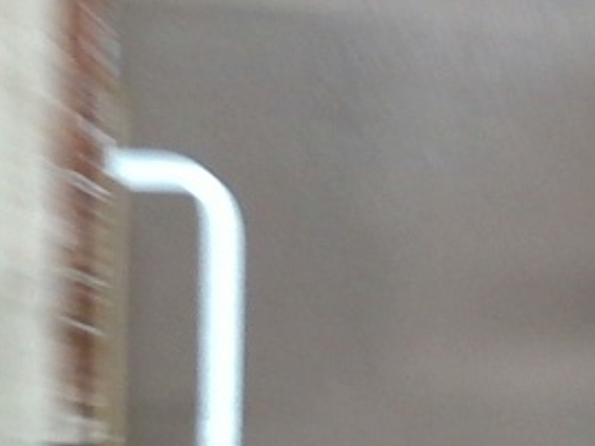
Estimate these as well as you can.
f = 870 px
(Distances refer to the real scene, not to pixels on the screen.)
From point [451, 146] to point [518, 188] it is 3.7 cm.
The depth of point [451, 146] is 37.8 cm.
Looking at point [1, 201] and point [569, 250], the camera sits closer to point [1, 201].
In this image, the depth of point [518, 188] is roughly 38.3 cm.
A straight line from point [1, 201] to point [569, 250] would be 25.0 cm long.
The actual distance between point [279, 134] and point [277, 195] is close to 2.5 cm.
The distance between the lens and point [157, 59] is 36.0 cm.
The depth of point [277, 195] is 36.9 cm.
